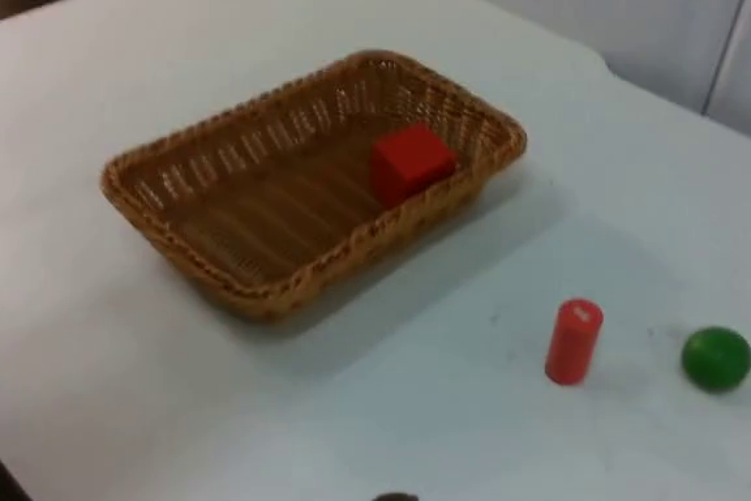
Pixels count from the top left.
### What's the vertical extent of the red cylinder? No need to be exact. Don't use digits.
six centimetres

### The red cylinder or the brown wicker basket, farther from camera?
the brown wicker basket

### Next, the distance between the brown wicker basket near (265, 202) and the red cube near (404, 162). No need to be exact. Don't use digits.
twelve centimetres

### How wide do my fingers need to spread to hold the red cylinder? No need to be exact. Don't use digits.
three centimetres

